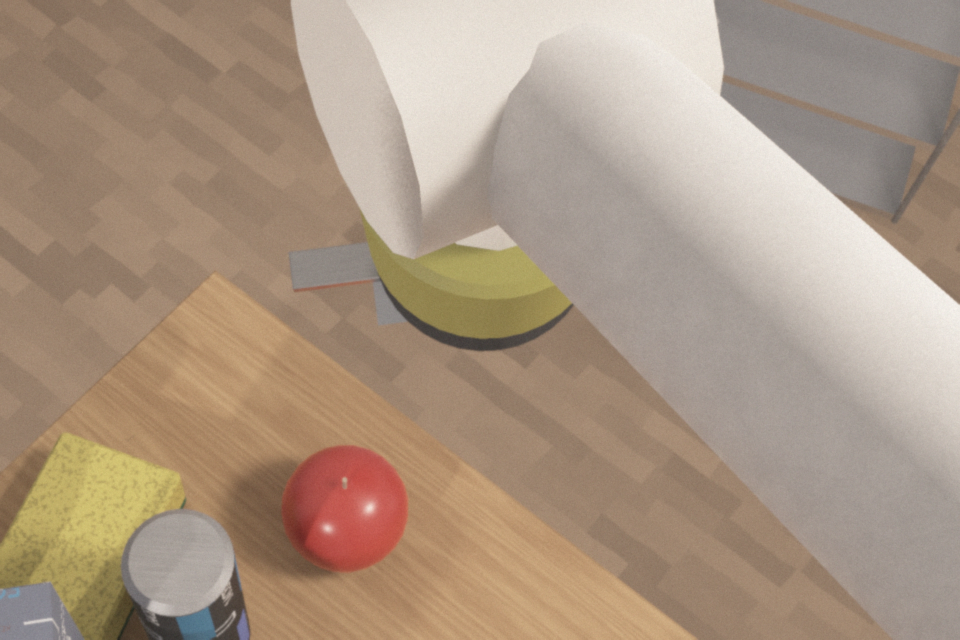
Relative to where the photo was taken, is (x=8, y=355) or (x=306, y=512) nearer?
(x=306, y=512)

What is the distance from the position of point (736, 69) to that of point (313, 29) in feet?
5.227

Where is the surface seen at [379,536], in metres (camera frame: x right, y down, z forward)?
(-0.055, 0.118, 0.786)

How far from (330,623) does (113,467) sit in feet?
0.490

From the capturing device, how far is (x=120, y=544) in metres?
0.786

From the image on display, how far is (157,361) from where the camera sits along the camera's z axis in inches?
34.68

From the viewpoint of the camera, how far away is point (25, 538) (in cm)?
78.3

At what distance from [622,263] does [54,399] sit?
156.9cm

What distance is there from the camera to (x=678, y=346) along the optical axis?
9.56 inches

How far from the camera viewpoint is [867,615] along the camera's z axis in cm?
167.3

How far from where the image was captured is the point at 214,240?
6.042 ft

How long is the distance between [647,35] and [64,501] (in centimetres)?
60.4

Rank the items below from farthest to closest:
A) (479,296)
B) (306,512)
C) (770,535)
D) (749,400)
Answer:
(770,535)
(306,512)
(479,296)
(749,400)

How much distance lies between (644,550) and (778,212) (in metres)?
1.483

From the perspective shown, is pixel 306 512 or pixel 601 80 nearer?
pixel 601 80

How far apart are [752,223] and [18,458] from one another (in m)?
0.688

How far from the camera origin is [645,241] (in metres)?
0.246

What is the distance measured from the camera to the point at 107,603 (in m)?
0.770

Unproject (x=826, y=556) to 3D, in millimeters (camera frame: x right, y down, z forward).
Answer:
(56, 38, 234)

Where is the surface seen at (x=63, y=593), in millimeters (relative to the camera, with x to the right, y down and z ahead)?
(-222, 146, 771)

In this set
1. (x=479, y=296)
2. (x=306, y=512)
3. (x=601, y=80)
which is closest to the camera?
(x=601, y=80)

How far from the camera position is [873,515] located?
22.1cm
